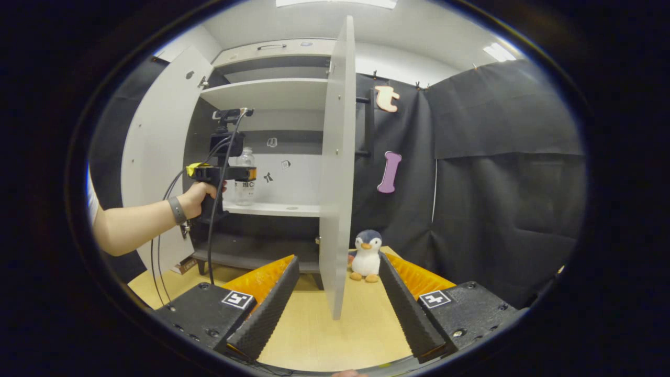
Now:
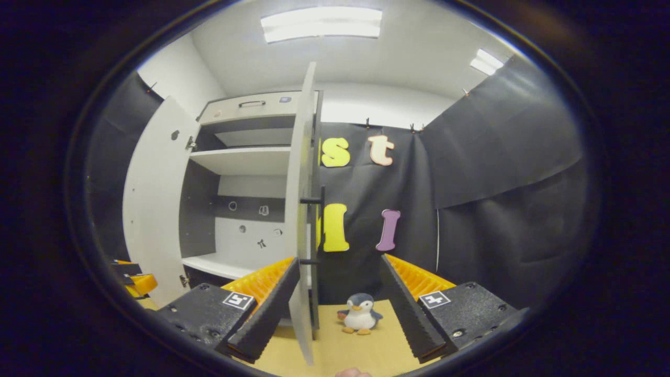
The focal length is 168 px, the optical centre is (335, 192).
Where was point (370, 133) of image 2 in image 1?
[377, 83]
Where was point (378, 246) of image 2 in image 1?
[379, 187]
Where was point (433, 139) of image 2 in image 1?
[437, 97]
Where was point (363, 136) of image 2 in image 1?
[370, 85]
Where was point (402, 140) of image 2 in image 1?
[407, 93]
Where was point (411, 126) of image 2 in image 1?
[417, 84]
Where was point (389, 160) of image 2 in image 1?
[394, 108]
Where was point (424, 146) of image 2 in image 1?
[428, 102]
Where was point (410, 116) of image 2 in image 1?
[416, 76]
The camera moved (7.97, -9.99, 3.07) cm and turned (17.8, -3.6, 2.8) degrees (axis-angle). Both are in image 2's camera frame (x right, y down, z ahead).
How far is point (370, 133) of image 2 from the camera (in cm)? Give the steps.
Same point in image 1: (377, 83)
Lens distortion: too large to triangulate
Estimated depth ~ 110.2 cm
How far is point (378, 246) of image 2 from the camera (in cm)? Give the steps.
Same point in image 1: (379, 187)
Lens distortion: too large to triangulate
Estimated depth ~ 93.9 cm
